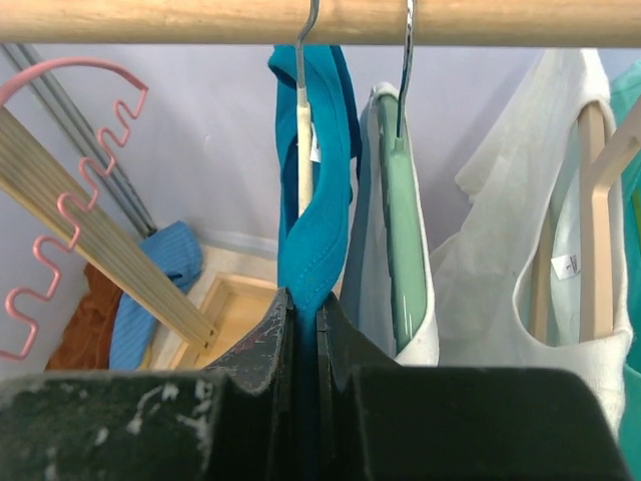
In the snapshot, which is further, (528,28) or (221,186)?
(221,186)

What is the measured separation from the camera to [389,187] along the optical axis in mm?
181

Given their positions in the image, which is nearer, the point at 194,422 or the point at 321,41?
the point at 194,422

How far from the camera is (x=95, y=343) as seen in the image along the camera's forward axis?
0.680m

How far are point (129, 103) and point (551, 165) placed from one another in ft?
2.028

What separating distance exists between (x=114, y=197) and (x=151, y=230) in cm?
11.5

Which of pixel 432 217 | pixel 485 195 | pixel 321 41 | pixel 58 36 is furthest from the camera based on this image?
pixel 432 217

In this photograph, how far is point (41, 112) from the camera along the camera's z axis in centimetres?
65.4

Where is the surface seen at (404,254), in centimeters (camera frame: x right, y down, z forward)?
(3.4, 0.4, 16.1)

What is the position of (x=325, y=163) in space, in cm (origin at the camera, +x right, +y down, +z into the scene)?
(0.2, -2.7, 13.5)

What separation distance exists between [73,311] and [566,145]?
84.2 cm

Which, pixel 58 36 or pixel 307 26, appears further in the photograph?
pixel 58 36

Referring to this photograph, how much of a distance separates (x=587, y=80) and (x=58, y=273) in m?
0.404

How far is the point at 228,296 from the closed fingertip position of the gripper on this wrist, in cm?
61.7

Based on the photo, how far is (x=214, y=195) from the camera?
76.0 cm

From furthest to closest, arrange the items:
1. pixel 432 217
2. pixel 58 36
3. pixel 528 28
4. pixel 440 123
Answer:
pixel 432 217 > pixel 440 123 > pixel 58 36 > pixel 528 28

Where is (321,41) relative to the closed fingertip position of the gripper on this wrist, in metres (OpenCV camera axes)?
(0.004, -0.097, 0.000)

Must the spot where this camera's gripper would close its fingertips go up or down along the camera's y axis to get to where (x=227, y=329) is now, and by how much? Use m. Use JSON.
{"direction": "down", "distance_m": 0.132}

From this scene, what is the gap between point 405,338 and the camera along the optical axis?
0.145 meters

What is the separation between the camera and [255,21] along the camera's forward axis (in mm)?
152

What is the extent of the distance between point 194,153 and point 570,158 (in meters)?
0.589

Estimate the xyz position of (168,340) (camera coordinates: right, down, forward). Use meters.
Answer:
(-0.270, 0.171, 0.695)

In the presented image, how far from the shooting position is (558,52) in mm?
314

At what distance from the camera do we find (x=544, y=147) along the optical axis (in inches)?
11.56

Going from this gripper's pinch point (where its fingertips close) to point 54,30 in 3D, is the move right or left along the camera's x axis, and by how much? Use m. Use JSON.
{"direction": "left", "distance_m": 0.119}

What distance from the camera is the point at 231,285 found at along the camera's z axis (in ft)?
2.380
